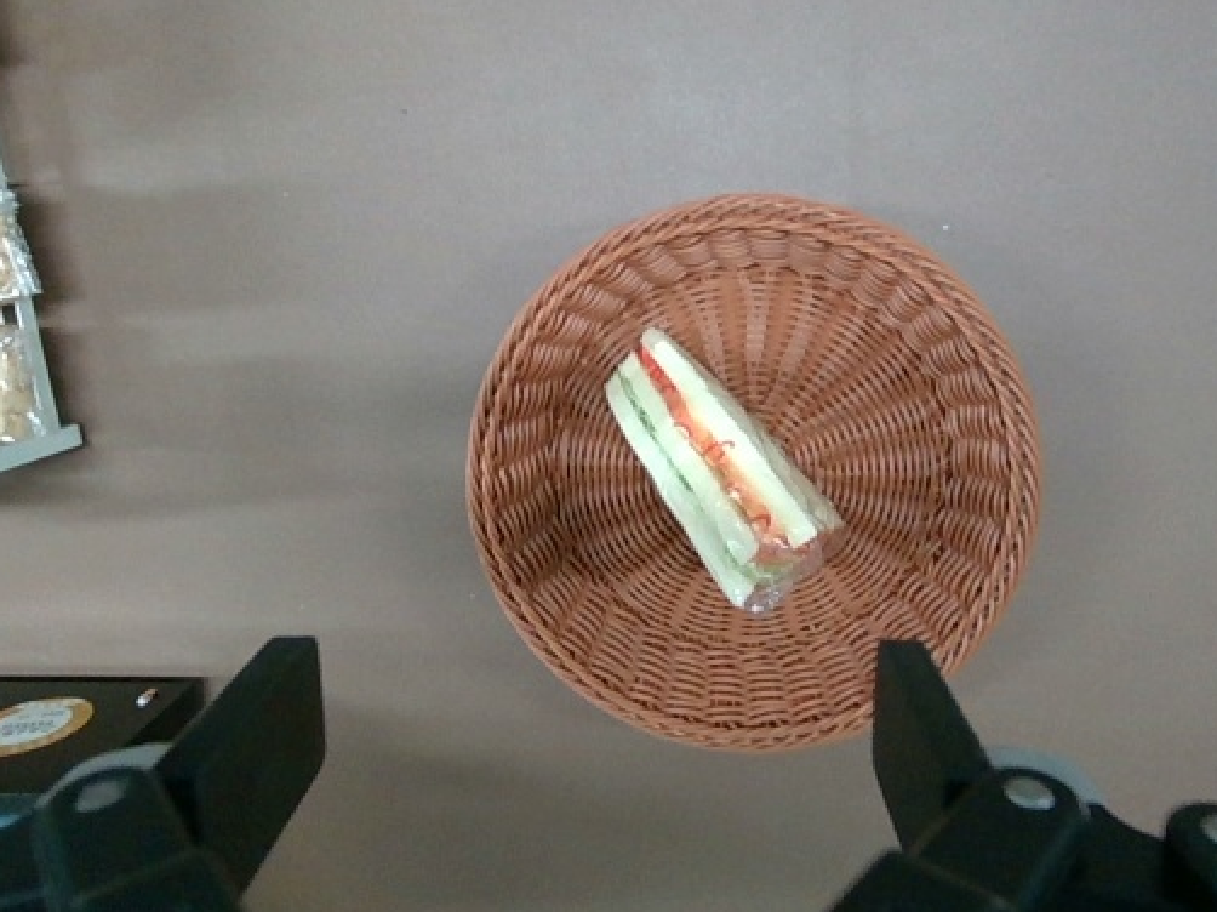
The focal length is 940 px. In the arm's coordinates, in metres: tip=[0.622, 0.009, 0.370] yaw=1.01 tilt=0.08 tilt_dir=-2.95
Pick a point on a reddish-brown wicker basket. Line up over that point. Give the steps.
Reddish-brown wicker basket: at (832, 326)
Where the gripper would land: (682, 392)
Offset right in the image ≈ 0.080 m
Offset up in the image ≈ 0.028 m
Image right, in the arm's axes = (cos(yaw), sin(yaw)) = (cos(1.01), sin(1.01)) = (0.532, 0.847)
Image up, in the arm's axes = (-sin(yaw), cos(yaw)) = (-0.847, 0.532)
Move = offset right * image right + offset up * image up = 0.080 * (0.532, 0.847) + 0.028 * (-0.847, 0.532) = (0.019, 0.083) m
Goal = tip + move = (0.622, 0.009) + (0.019, 0.083) = (0.641, 0.092) m
Distance to move = sqrt(0.019^2 + 0.083^2) = 0.085 m
Lined up to begin with (within 0.02 m)? 0.085 >= 0.02, so no
